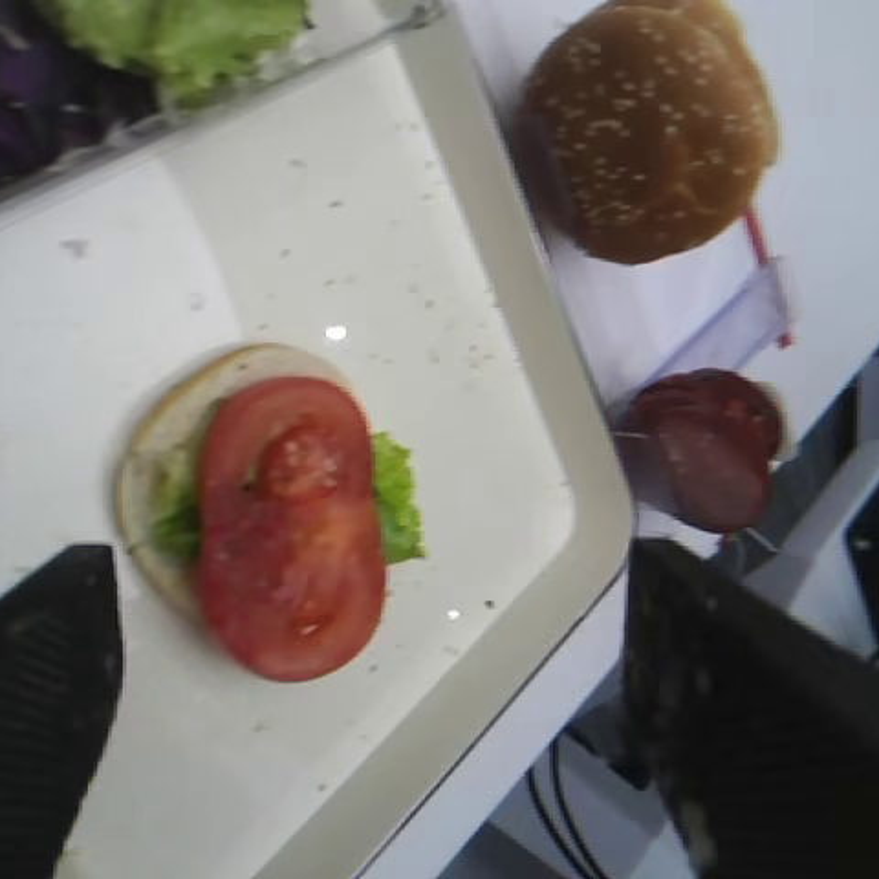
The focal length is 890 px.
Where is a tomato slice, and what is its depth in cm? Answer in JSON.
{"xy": [290, 563], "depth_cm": 25.8}
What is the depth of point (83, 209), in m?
0.25
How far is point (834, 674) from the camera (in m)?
0.08
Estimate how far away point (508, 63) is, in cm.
34.8
